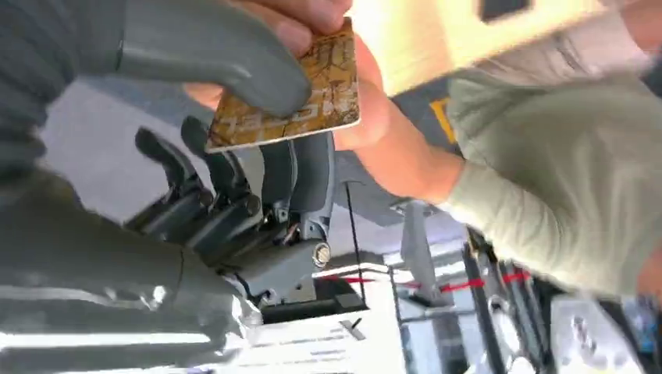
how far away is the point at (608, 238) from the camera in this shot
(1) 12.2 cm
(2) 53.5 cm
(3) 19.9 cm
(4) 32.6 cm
(2)
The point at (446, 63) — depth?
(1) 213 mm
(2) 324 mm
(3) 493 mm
(3)
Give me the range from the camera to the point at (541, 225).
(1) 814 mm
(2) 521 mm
(2)
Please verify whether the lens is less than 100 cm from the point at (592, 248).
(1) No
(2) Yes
(2)
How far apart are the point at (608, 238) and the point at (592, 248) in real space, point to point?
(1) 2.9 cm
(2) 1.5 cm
(1)
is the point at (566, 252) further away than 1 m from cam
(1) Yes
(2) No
(2)
